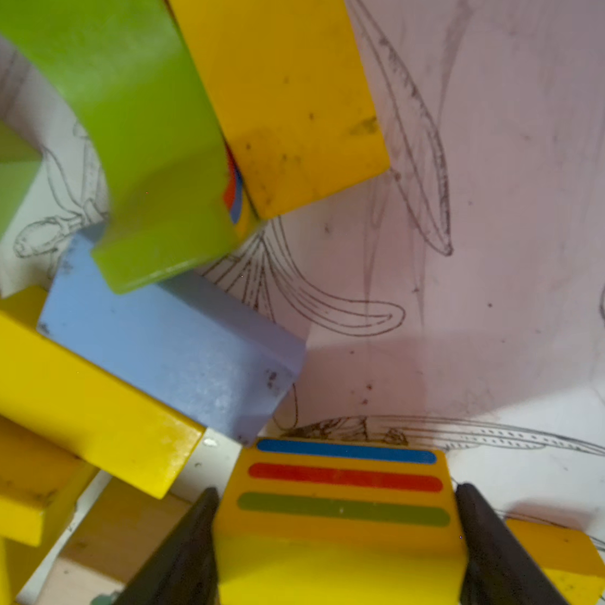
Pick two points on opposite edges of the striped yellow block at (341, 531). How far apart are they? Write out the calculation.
Actual span ~ 5.5 cm
Opposite edges: (215, 518), (465, 544)
Span in pixels = sqrt((465 - 215)**2 + (544 - 518)**2) = 251 px
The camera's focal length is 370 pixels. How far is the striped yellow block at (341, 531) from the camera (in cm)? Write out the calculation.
Depth = focal length * actual span / span in pixels = 370 * 5.5 / 251 = 8.1 cm
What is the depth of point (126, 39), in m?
0.07
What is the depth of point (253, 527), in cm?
8.1
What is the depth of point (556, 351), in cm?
10.5
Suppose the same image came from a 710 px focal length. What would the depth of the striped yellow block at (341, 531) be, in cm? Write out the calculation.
Depth = focal length * actual span / span in pixels = 710 * 5.5 / 251 = 15.6 cm
